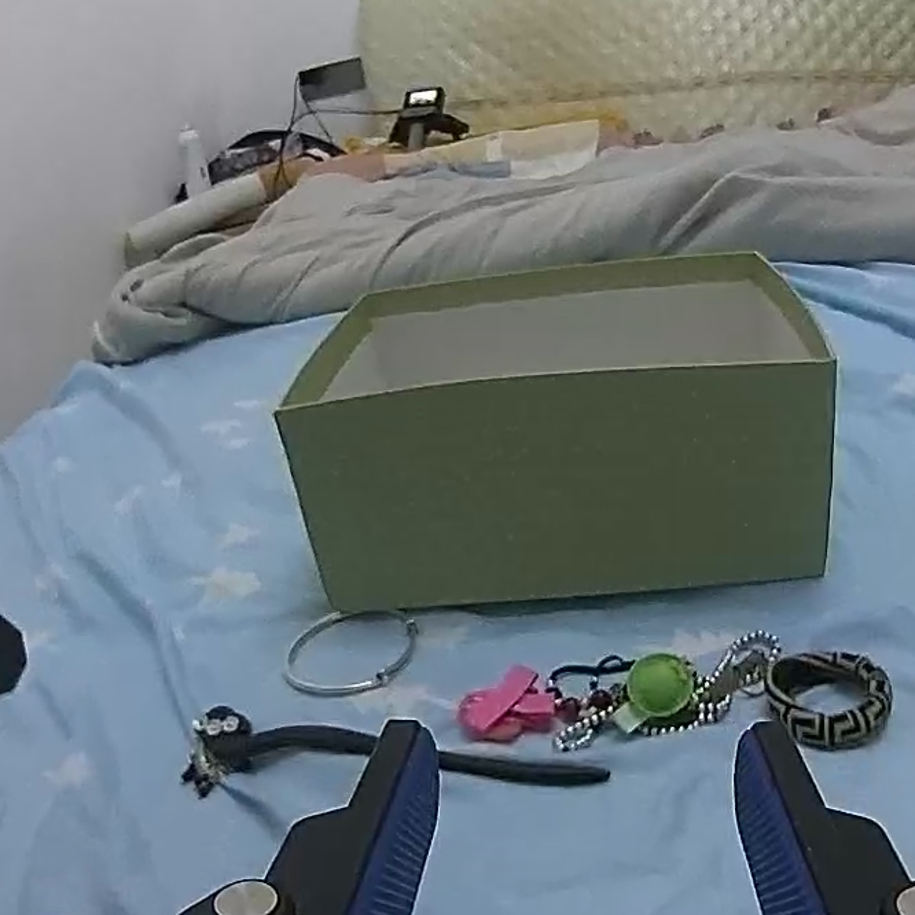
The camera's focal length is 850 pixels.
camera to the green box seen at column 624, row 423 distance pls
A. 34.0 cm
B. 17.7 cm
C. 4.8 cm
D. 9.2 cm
A
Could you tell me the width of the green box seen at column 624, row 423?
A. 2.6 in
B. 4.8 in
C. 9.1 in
C
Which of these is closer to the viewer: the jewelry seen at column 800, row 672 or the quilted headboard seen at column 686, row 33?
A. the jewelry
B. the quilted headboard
A
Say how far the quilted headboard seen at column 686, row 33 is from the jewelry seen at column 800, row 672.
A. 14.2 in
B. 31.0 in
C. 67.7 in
C
